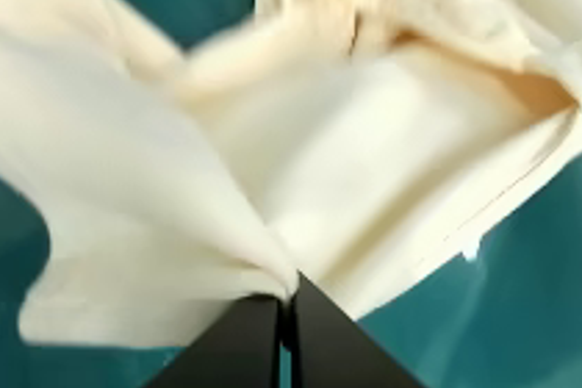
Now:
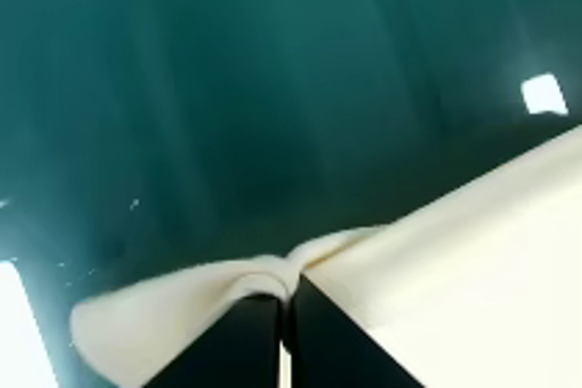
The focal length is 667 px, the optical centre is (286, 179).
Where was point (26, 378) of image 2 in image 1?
out of view
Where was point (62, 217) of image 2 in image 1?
out of view
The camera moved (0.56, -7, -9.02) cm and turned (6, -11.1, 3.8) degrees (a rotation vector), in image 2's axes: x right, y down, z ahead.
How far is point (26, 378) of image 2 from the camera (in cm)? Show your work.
Same point in image 1: out of view, so can't triangulate
Estimated depth ≈ 40.5 cm
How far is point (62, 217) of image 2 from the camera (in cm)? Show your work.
Same point in image 1: out of view, so can't triangulate
Estimated depth ≈ 42.3 cm
